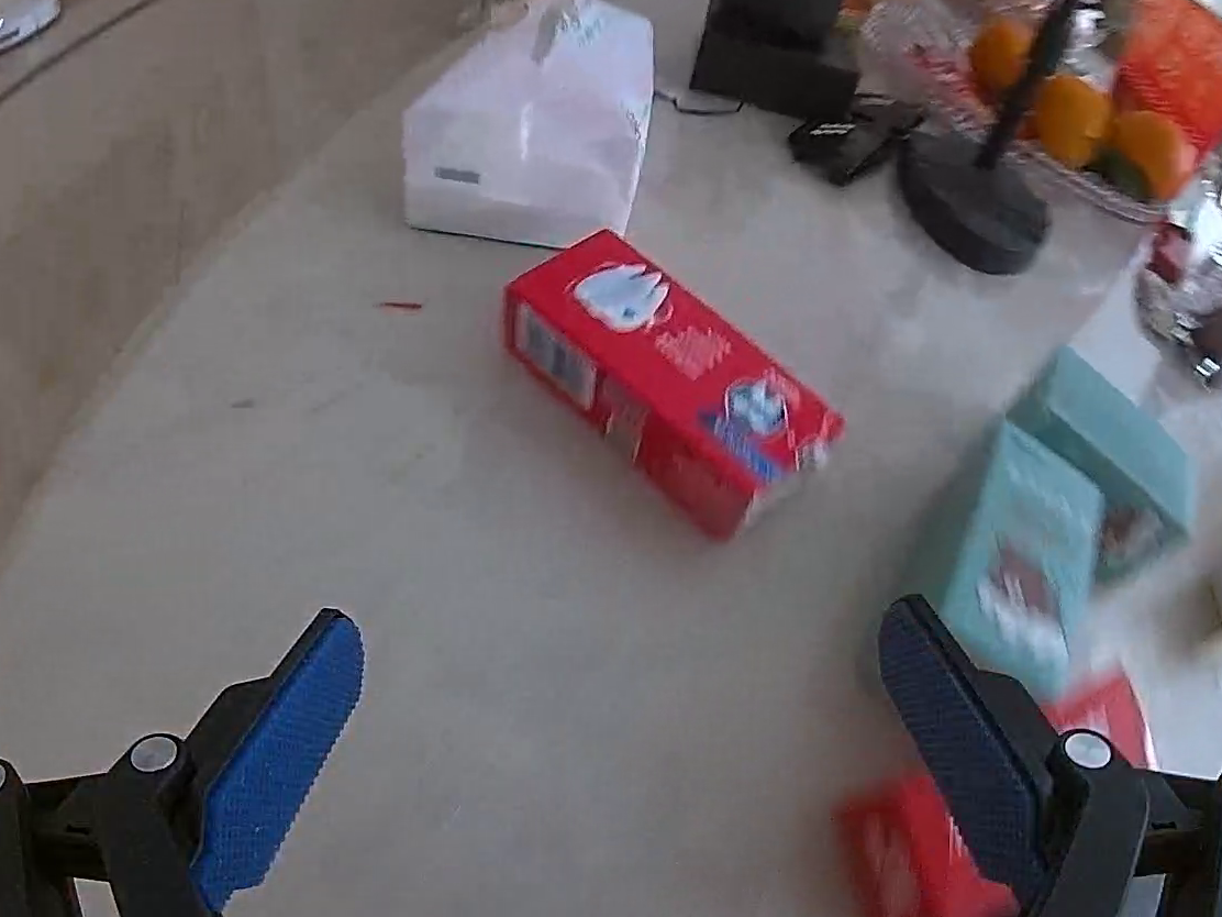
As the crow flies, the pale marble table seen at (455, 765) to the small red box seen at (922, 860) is 12.2 centimetres.
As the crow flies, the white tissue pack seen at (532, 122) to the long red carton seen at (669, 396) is 11.9 centimetres.
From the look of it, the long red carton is 19.4 centimetres from the camera.
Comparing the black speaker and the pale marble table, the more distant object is the black speaker.
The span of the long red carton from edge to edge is 5.4 centimetres.
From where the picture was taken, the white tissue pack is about 22.9 centimetres away.
